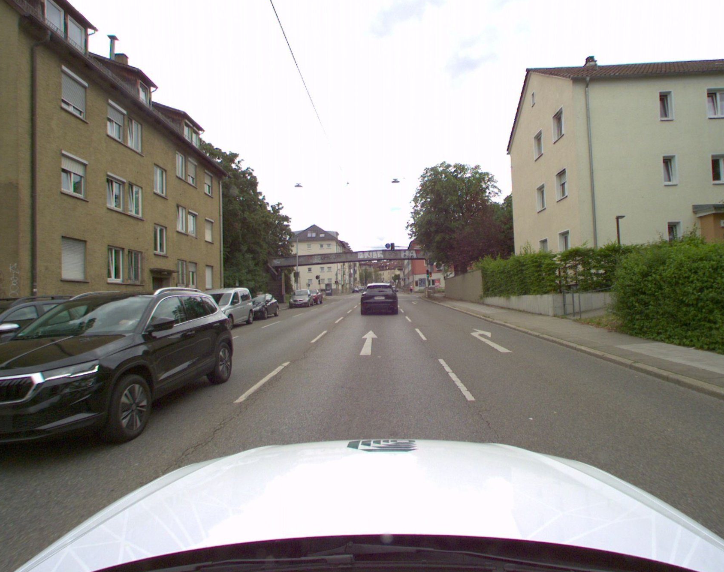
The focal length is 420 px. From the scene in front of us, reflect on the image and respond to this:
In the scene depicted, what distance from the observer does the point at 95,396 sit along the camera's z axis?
4342mm

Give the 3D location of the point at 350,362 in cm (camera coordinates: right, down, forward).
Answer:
(-22, 151, 839)

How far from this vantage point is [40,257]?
13.2 m

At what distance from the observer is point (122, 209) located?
1734 centimetres

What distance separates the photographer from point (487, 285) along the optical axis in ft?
84.4

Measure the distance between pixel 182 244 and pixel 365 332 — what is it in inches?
536

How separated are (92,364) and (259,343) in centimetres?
803

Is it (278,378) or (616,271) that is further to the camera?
(616,271)

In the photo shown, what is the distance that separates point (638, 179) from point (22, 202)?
22814 mm

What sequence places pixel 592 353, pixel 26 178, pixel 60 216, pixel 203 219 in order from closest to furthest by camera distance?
pixel 592 353 → pixel 26 178 → pixel 60 216 → pixel 203 219

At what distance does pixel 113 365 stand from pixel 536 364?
678cm

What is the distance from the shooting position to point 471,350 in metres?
9.33

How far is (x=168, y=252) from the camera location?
824 inches

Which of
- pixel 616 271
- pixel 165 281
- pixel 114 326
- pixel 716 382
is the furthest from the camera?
pixel 165 281

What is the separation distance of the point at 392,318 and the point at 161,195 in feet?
41.7

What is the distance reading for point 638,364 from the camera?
6.91m

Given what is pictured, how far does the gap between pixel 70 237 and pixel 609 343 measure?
649 inches

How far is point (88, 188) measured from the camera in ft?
50.5

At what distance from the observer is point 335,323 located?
1700cm

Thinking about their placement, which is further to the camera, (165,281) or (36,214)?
(165,281)

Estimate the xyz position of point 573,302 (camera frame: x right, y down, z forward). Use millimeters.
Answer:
(8034, 603, 15481)

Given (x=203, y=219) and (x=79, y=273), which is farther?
(x=203, y=219)

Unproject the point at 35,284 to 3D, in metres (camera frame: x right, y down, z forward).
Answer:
(-9.81, -0.04, 12.90)
